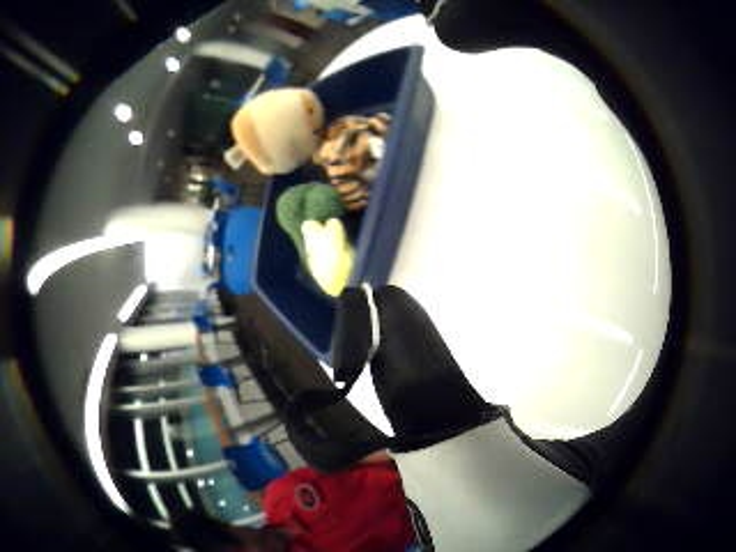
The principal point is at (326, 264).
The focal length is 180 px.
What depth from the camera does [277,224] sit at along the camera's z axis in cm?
33.3

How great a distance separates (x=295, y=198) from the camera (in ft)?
0.621

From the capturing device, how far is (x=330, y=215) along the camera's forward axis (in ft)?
0.599

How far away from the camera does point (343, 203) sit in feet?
0.609

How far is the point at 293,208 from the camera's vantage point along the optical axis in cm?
18.9

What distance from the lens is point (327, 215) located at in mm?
182
